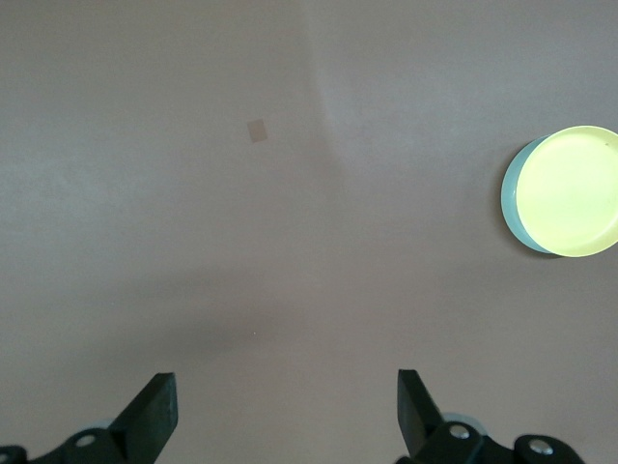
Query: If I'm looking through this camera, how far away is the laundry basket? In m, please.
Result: The camera can't see the laundry basket from here.
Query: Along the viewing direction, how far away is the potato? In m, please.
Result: I don't see the potato anywhere in the frame.
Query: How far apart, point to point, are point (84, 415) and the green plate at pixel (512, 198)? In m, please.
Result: 0.739 m or so.
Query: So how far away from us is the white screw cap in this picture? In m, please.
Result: I don't see any white screw cap in this image.
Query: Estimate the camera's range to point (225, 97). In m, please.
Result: Maybe 0.537 m.
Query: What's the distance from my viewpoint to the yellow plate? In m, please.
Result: That's 0.548 m.
